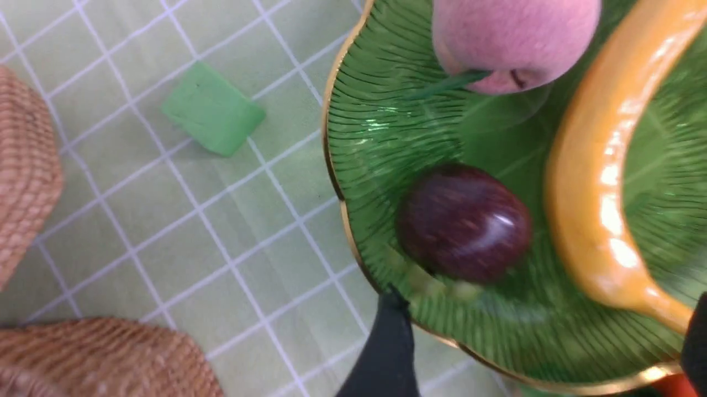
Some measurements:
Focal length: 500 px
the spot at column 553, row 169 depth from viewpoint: 23 centimetres.
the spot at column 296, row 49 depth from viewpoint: 31 centimetres.
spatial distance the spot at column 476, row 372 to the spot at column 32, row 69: 34 centimetres.
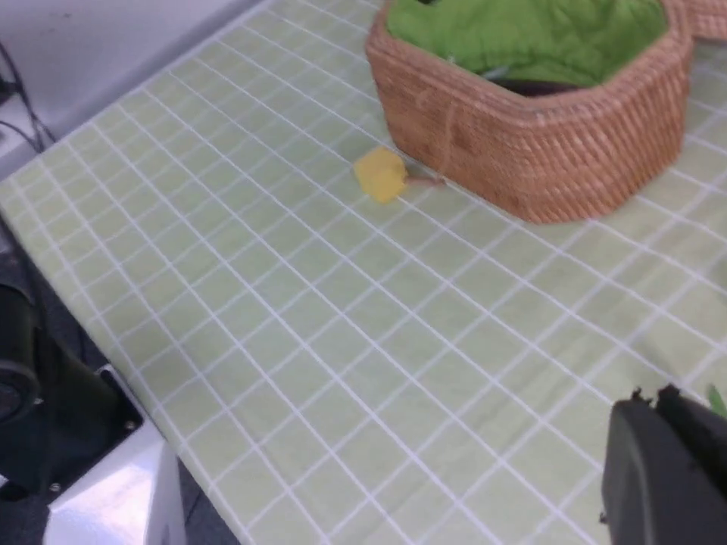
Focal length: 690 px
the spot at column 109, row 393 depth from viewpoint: 57 centimetres.
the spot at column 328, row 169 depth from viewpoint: 72 centimetres.
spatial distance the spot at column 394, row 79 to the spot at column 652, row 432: 53 centimetres.
